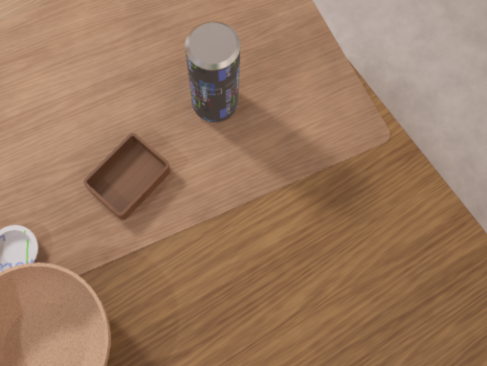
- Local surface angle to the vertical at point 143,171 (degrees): 90
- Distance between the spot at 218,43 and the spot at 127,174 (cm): 18.7
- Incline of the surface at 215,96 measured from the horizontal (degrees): 90
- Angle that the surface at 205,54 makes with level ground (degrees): 0
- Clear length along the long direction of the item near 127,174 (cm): 7.1
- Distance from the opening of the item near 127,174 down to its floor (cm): 1.7
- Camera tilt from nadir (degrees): 17
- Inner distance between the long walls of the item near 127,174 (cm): 5.2
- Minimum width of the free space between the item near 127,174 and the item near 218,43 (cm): 6.5
